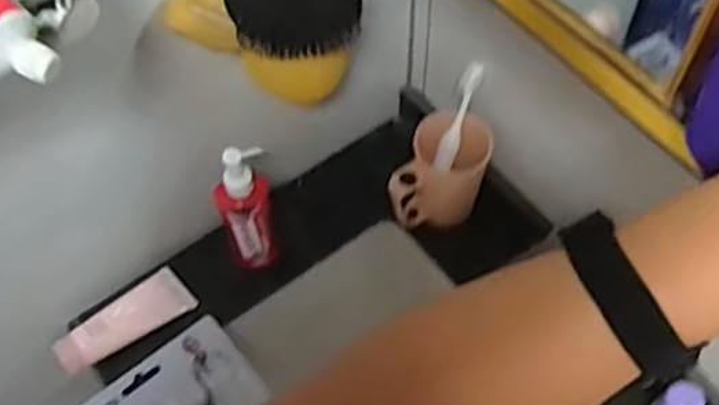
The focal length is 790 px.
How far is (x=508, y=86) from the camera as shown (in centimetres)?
81.4

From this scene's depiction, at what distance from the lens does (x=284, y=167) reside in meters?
0.890

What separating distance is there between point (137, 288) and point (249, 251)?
134 mm

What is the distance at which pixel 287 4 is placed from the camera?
61.0 cm

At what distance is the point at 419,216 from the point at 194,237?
0.256 meters

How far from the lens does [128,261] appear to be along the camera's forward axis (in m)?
0.877

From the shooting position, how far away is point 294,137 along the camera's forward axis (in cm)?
86.3

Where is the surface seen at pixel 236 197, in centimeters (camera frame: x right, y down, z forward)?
(-11.9, -0.3, 76.1)

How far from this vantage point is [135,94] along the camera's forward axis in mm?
694

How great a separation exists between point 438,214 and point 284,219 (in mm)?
202

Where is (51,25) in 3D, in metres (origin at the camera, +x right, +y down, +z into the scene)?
(-0.168, -0.095, 0.436)

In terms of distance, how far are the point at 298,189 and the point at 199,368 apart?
0.252m

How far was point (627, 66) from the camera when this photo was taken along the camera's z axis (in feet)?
1.531

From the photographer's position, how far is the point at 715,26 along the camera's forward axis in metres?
0.397

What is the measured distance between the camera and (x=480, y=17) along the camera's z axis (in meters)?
0.782

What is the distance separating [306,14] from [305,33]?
1.8 centimetres

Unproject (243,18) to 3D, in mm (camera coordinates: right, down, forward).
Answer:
(-87, -135, 602)
